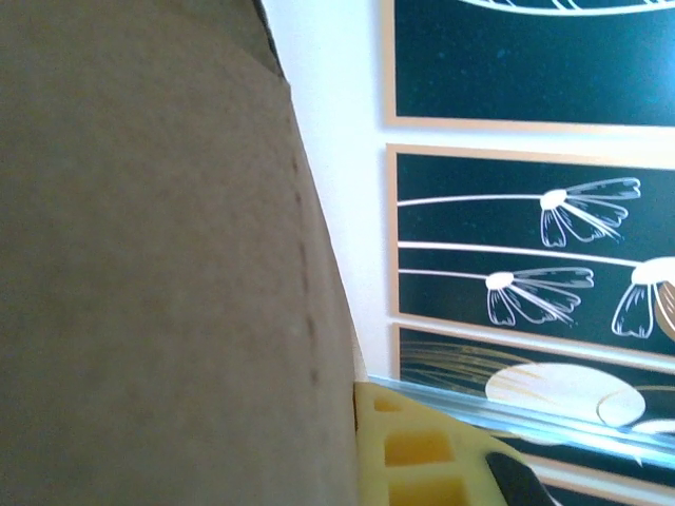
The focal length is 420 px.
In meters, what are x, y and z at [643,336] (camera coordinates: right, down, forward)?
(0.416, 0.110, 0.556)

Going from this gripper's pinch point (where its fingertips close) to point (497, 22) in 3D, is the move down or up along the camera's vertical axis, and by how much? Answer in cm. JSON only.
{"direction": "up", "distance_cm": 21.8}

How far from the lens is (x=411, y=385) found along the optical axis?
0.850 m

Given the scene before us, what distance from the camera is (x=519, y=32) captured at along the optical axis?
32.7cm

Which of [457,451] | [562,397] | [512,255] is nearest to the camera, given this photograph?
[457,451]

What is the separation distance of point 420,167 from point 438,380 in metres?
0.508

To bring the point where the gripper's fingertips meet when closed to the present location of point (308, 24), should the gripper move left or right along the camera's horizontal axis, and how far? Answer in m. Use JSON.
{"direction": "left", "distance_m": 0.025}

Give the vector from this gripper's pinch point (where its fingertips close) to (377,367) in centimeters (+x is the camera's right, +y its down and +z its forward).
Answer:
(8.2, 19.1, 74.5)

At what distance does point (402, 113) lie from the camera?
407 millimetres

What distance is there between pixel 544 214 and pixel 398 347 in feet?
1.271

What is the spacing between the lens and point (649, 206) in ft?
1.344

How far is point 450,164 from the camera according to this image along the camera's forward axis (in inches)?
17.18

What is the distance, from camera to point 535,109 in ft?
1.211

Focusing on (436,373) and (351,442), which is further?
(436,373)

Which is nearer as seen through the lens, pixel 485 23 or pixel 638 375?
pixel 485 23

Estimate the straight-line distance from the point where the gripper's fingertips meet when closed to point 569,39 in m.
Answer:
0.355

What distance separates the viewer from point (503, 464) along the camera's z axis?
61 mm

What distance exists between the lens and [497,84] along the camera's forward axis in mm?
362

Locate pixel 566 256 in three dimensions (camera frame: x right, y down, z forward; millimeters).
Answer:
(273, 2, 488)

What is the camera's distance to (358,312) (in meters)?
0.700

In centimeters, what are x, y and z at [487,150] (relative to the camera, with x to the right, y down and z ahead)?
(15.1, -10.4, 41.2)

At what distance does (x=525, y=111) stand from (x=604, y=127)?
0.069 metres

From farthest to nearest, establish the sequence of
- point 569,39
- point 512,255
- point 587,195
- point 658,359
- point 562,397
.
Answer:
point 562,397, point 658,359, point 512,255, point 587,195, point 569,39

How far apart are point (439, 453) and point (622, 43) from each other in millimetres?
374

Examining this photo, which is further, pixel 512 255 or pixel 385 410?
pixel 512 255

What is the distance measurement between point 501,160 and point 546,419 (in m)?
0.599

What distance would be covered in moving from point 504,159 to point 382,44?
164 millimetres
